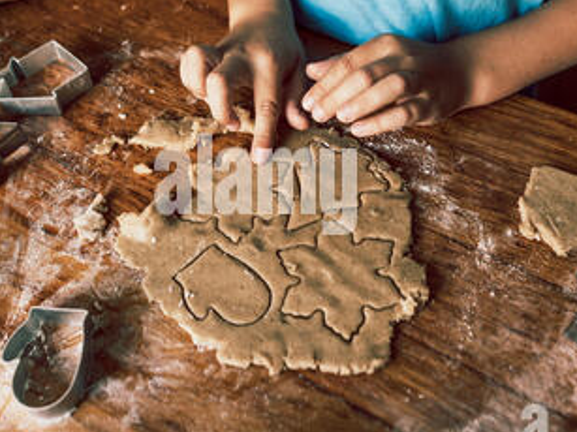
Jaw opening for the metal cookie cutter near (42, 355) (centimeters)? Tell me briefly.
It's about 6.5 cm across.
